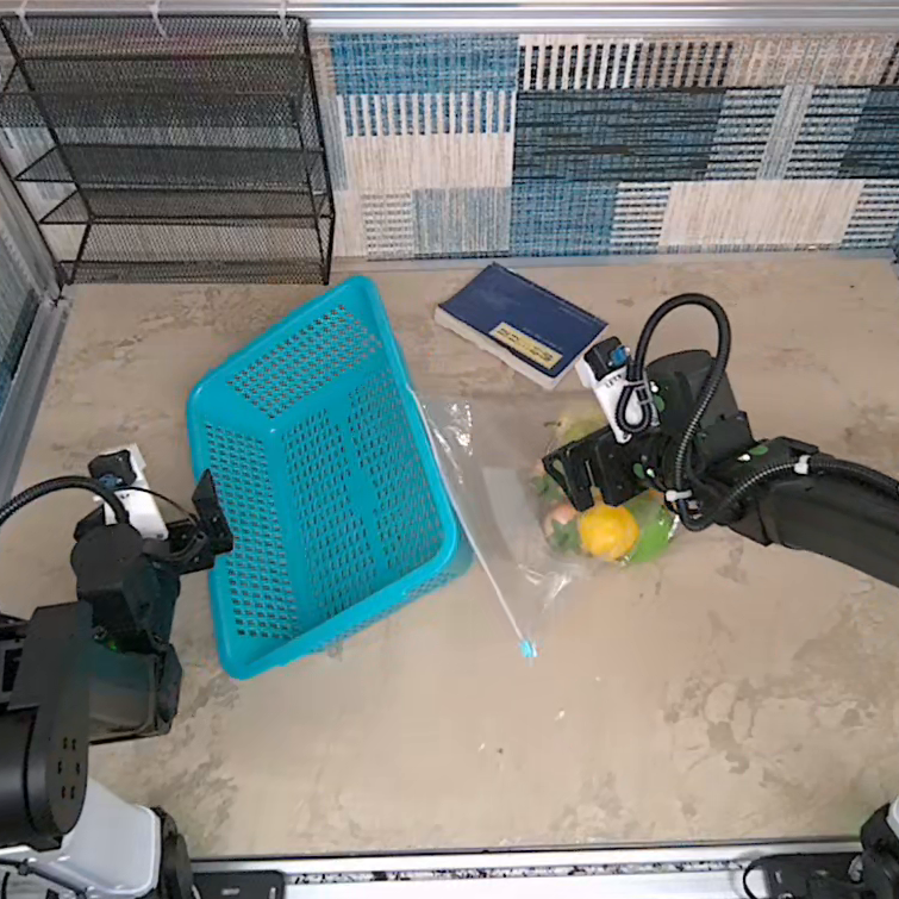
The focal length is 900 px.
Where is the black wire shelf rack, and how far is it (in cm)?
(144, 150), 111.8 cm
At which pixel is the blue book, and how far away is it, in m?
(520, 323), 1.145 m
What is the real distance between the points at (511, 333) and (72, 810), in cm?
76.0
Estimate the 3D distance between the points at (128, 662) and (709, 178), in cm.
90.0
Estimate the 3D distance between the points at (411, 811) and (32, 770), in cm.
44.2
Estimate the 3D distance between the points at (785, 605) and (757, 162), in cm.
55.6
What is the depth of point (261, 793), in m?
0.816
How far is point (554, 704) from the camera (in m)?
0.862
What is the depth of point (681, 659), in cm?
88.4
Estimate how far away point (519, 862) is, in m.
0.789
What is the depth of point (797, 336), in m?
1.165
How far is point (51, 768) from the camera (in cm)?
45.6
